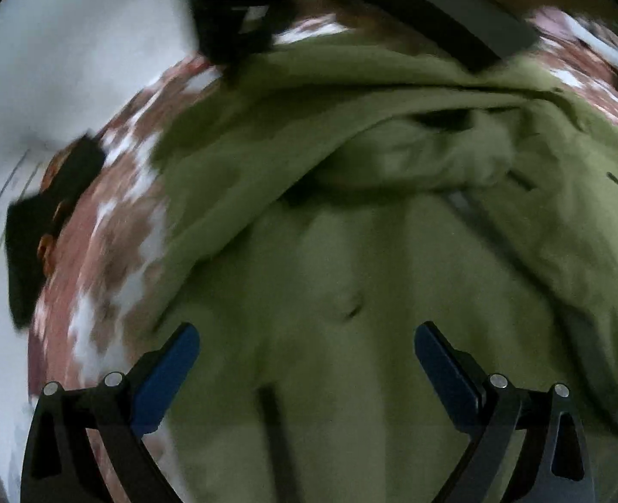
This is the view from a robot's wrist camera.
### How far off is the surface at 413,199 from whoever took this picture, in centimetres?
21.6 centimetres.

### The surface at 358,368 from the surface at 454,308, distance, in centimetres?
7.9 centimetres.

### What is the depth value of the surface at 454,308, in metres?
0.162 metres.

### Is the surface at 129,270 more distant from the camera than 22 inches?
Nope.

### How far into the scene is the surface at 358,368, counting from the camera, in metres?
0.162 metres.

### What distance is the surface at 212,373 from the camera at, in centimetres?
18.2 centimetres.

